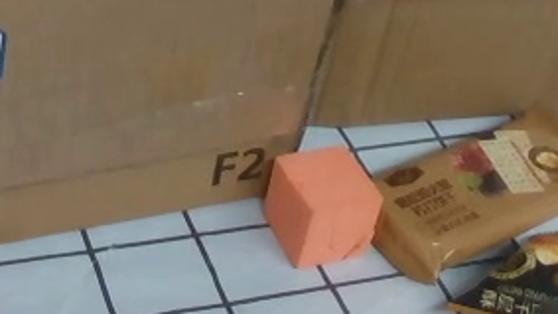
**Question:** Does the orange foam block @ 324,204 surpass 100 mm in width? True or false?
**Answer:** false

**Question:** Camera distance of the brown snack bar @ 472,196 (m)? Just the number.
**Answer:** 0.549

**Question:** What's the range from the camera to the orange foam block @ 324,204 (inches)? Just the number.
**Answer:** 20.0

